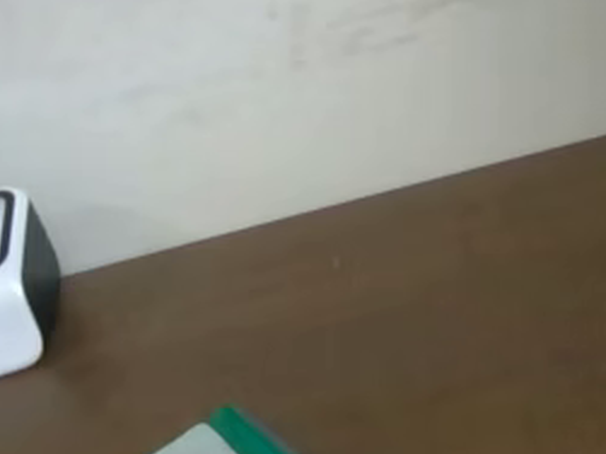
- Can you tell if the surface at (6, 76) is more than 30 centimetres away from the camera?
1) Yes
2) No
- 1
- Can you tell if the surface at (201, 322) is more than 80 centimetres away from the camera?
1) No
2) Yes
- 1
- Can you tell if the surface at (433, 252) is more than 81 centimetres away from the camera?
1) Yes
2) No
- 2
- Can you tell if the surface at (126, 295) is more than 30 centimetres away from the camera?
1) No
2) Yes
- 2
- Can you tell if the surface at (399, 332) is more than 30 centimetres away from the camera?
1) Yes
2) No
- 1
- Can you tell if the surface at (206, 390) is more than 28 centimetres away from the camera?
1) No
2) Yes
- 2
